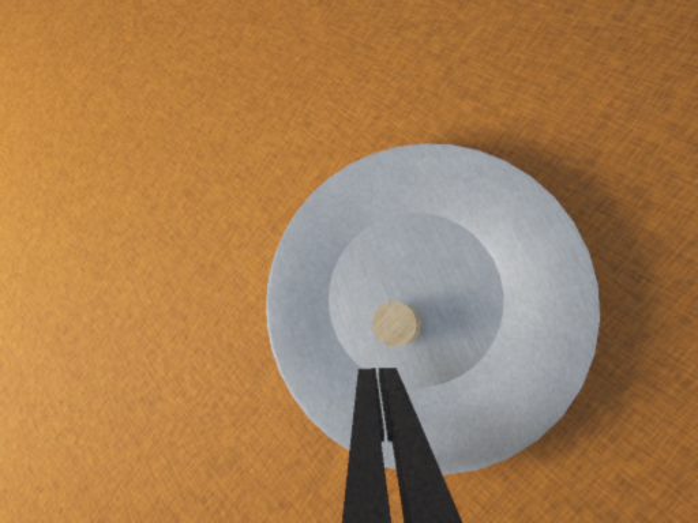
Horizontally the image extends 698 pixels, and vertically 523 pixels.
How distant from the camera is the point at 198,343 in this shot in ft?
0.93

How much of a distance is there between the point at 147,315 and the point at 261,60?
273 mm

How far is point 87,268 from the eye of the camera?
13.96 inches

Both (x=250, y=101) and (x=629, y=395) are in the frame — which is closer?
(x=629, y=395)

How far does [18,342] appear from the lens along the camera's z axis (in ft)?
1.23

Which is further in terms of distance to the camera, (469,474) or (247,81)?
(247,81)

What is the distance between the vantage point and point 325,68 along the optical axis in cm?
28.9

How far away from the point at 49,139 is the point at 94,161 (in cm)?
11.3

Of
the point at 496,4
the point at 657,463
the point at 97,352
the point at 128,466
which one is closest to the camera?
the point at 657,463

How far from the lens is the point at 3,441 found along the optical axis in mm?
352

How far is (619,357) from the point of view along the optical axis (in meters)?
0.18

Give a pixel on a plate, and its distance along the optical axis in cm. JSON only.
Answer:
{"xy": [464, 288], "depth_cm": 21.1}

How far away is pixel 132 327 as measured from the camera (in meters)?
0.32

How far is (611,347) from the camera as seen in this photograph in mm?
182

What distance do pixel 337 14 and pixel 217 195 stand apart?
0.657 feet

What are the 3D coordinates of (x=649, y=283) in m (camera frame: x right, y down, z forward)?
(0.169, 0.013, 0.181)

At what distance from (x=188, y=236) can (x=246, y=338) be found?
12.0 cm

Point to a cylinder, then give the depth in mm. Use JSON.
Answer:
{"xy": [396, 324], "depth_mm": 202}

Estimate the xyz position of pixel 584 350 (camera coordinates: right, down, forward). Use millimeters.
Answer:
(125, 47, 171)
